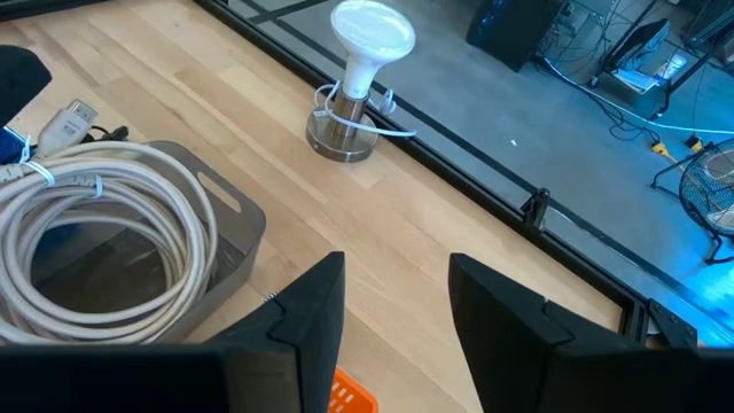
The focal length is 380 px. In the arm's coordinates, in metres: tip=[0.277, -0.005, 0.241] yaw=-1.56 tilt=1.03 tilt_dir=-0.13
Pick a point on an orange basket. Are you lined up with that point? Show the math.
Orange basket: pixel (348, 389)
Spot straight below the gripper: (305, 412)
Offset right in the picture ≈ 0.025 m
Offset up in the picture ≈ 0.009 m
Picture right, in the arm's axes = (cos(yaw), sin(yaw)) = (cos(-1.56), sin(-1.56)) = (0.011, -1.000)
Picture up, in the arm's axes = (-sin(yaw), cos(yaw)) = (1.000, 0.011)
Move = offset right · picture right + offset up · picture up = 0.025 · (0.011, -1.000) + 0.009 · (1.000, 0.011) = (0.009, -0.025) m
New position = tip + move = (0.277, -0.005) + (0.009, -0.025) = (0.286, -0.030) m
Distance to move = √(0.009² + (-0.025)²) = 0.027 m
Lined up (within 0.02 m)? 0.027 ≥ 0.02, so no
